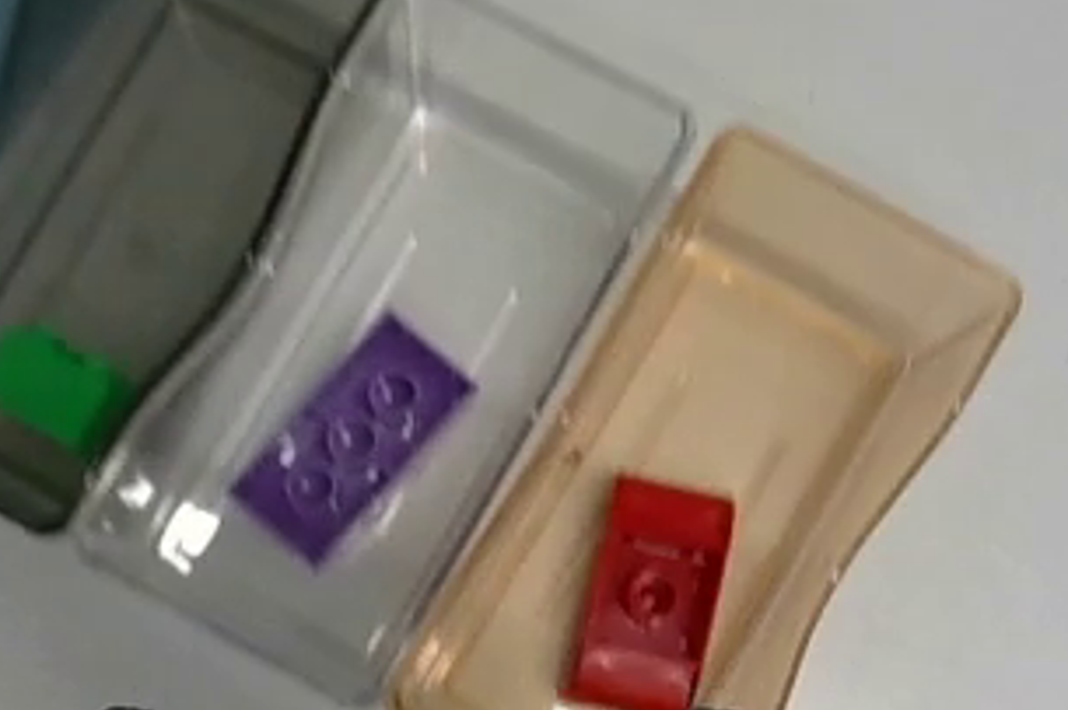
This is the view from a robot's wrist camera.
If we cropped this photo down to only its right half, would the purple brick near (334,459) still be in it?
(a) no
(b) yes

(a)

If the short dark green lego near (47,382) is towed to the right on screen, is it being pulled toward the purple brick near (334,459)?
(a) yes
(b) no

(a)

